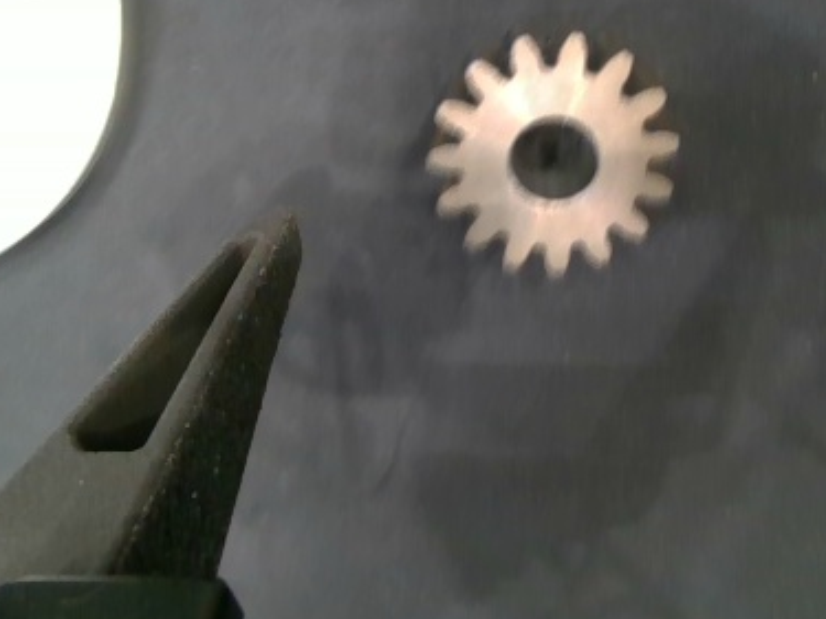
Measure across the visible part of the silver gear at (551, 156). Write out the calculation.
Real size: about 3.8 cm
Edge pixels: (538, 247), (570, 34)
Size in pixels = sqrt((570 - 538)^2 + (247 - 34)^2) = 215 px
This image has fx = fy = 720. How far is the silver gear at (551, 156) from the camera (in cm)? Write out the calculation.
Distance = focal length * real size / size in pixels = 720 * 3.8 / 215 = 12.7 cm
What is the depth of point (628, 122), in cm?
12.5
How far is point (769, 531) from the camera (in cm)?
19.2
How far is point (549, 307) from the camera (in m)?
0.162
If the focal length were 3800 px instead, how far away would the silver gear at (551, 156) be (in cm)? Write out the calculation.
Distance = focal length * real size / size in pixels = 3800 * 3.8 / 215 = 67.2 cm
